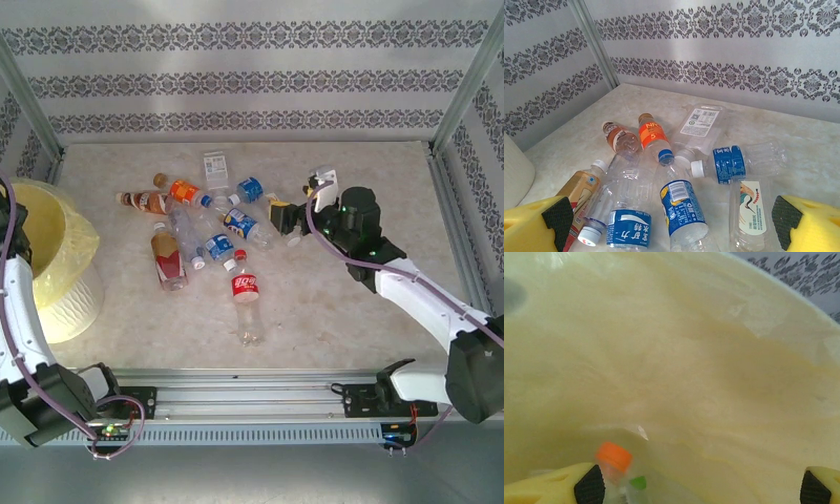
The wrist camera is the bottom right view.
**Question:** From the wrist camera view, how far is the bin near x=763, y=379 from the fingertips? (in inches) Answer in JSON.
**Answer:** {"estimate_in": 2.9}

